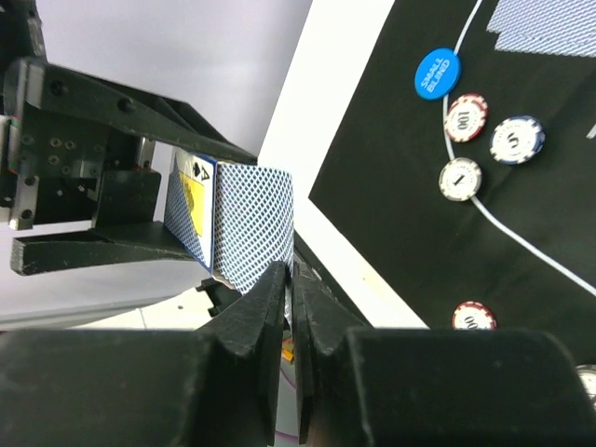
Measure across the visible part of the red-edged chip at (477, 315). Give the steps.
Real size ≈ 3.5 cm
Edge pixels: (453, 315), (493, 315)
Size in pixels = 493 − 453 = 40 px
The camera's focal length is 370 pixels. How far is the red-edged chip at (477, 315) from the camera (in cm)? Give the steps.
Distance = focal length × real size ÷ size in pixels = 370 × 3.5 ÷ 40 = 32.4 cm
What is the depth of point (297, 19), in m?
0.605
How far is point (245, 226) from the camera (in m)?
0.166
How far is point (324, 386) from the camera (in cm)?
5.0
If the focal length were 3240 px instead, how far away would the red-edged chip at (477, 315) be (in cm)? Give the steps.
Distance = focal length × real size ÷ size in pixels = 3240 × 3.5 ÷ 40 = 283.5 cm
